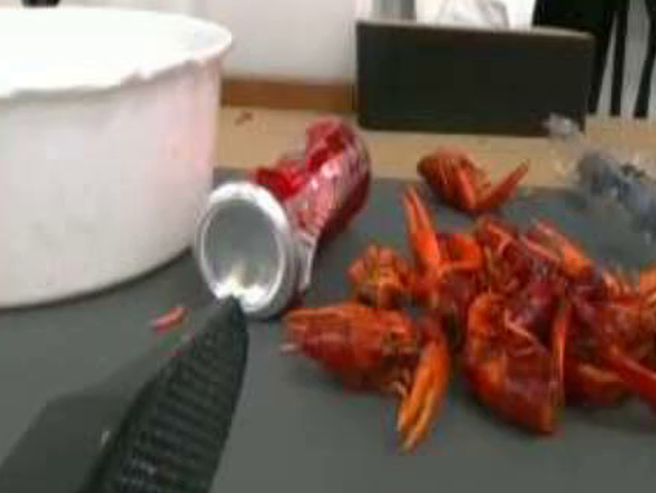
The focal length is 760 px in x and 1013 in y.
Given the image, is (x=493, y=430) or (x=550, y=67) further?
(x=550, y=67)

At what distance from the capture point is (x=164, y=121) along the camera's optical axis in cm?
42.7

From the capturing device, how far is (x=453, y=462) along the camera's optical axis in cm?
30.2

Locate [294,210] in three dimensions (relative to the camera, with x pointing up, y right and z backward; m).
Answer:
(0.014, -0.015, -0.406)

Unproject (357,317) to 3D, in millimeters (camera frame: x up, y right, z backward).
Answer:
(-25, 15, -354)

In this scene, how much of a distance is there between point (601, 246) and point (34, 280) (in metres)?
0.329

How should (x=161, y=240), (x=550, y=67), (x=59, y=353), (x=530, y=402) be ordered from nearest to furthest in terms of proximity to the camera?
1. (x=530, y=402)
2. (x=59, y=353)
3. (x=161, y=240)
4. (x=550, y=67)

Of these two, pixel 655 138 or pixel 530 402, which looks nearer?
pixel 530 402

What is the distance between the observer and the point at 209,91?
458 mm

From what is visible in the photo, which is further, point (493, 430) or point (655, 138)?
point (655, 138)

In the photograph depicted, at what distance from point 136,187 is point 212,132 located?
6.8 centimetres

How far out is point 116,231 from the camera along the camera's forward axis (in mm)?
430

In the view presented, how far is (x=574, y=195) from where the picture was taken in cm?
56.3

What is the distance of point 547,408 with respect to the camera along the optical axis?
12.29 inches

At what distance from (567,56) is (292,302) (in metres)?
0.412

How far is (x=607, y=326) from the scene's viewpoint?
343 mm

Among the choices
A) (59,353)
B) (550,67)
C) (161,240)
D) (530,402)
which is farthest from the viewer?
(550,67)

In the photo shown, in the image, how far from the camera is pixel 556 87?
71.3 cm

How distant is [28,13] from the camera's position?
0.577m

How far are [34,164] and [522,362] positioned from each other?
0.796 ft

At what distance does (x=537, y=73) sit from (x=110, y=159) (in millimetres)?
440

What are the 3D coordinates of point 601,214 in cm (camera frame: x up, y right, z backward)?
(1.7, 19.2, -50.5)

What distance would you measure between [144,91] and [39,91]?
4.9cm
